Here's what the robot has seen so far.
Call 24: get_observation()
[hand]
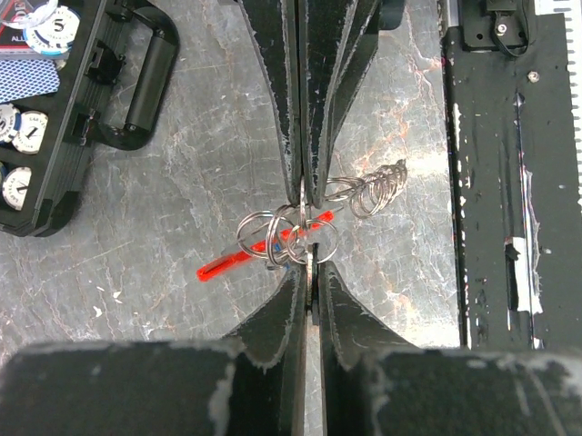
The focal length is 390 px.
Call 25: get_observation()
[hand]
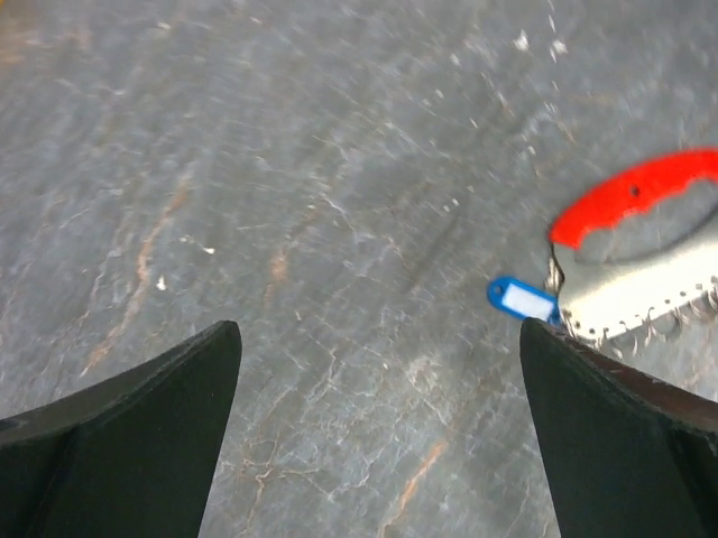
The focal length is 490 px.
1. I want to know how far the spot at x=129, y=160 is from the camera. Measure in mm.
392mm or so.
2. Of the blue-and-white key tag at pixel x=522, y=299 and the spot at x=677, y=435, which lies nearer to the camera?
It's the spot at x=677, y=435.
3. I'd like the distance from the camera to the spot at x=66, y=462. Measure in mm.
About 70mm.
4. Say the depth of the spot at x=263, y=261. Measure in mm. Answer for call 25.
359mm or so.
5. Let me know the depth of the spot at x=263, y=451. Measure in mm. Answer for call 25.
Somewhere near 350mm.
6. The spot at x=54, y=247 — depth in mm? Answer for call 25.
I'd estimate 404mm.
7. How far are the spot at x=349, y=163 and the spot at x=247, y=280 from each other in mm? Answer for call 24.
Somewhere around 150mm.
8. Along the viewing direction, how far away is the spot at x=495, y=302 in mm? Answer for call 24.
Around 358mm.
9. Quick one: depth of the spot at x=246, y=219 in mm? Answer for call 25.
The camera is 365mm from the spot at x=246, y=219.
